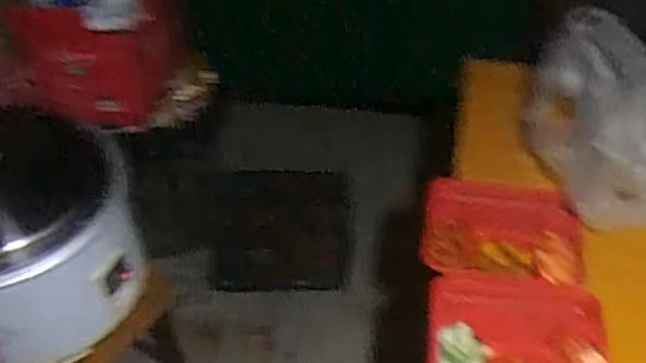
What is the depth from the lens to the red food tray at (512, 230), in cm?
96.5
